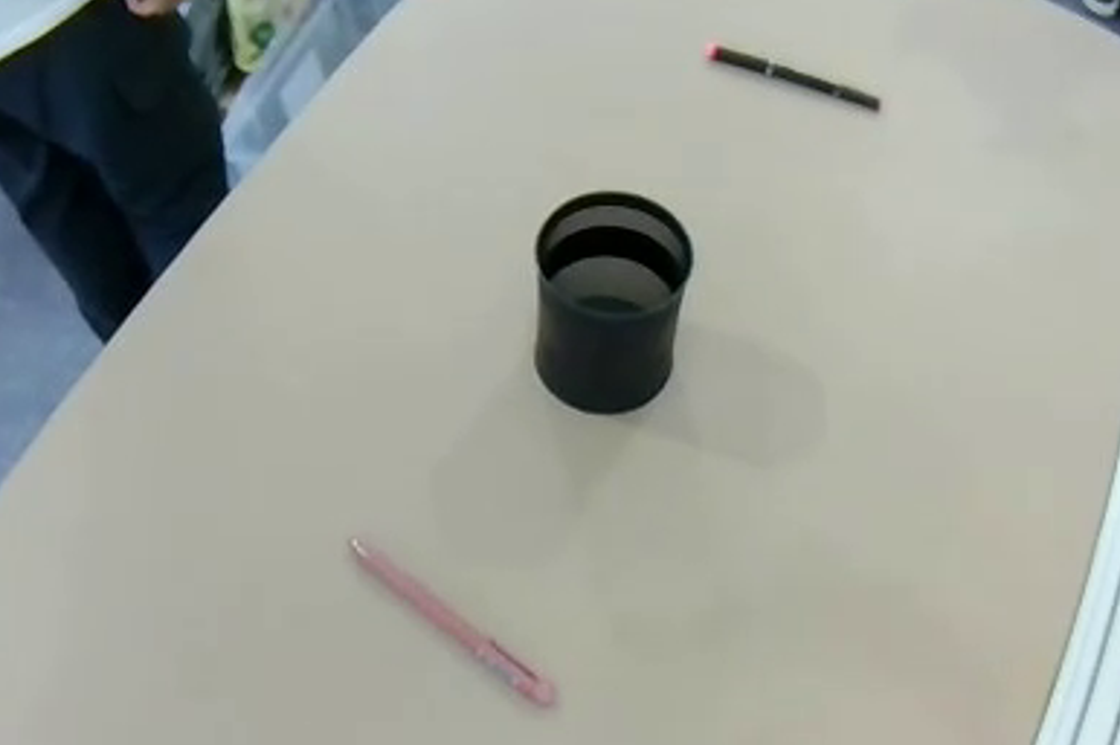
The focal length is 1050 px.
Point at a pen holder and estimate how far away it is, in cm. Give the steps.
Position in the image: (613, 253)
Opposite edges: (613, 192), (613, 413)
Size in the image = 413 - 192 = 221 px
Real size ≈ 12.5 cm
Depth = focal length · real size / size in the image = 1050 · 12.5 / 221 = 59.4 cm
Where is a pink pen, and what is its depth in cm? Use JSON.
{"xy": [398, 584], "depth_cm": 57.1}
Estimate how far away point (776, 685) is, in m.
0.53
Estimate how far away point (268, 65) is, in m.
1.82
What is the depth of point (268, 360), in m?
0.64
